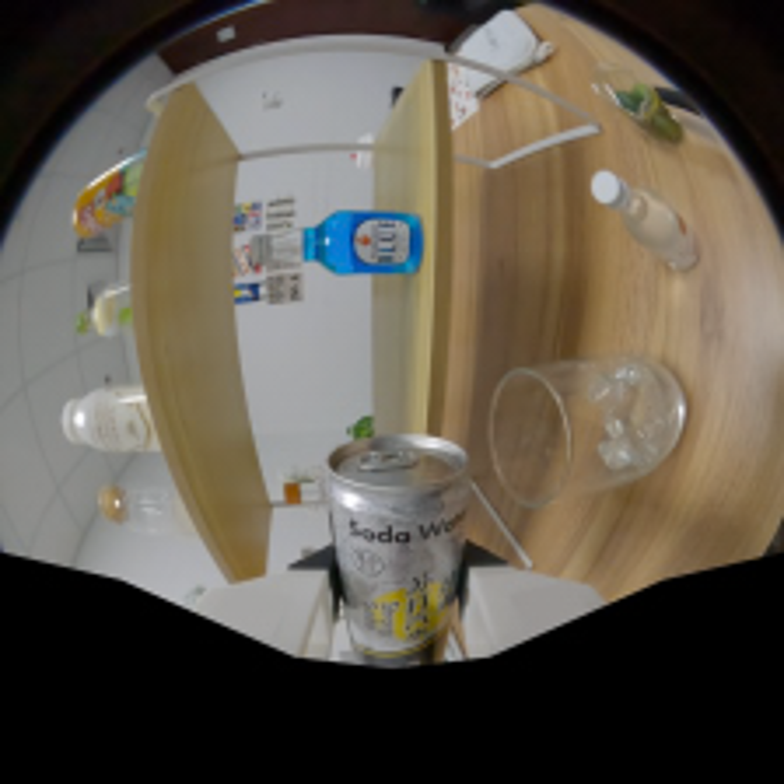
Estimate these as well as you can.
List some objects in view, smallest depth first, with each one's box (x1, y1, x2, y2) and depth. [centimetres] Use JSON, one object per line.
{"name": "ice cube", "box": [606, 416, 626, 438], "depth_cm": 9.8}
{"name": "ice cube", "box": [598, 438, 634, 472], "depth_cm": 9.9}
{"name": "ice cube", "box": [588, 374, 612, 402], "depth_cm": 10.3}
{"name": "ice cube", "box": [634, 441, 658, 469], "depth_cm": 10.6}
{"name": "clear glass cup", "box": [490, 357, 686, 508], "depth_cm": 10.8}
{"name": "ice cube", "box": [616, 364, 648, 385], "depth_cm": 11.2}
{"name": "wooden shelf", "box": [371, 63, 452, 434], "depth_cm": 14.7}
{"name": "blue liquor bottle", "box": [252, 210, 424, 276], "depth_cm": 15.0}
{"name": "wooden shelf", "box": [130, 84, 273, 581], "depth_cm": 16.7}
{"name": "green plant", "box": [346, 416, 374, 441], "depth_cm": 149.4}

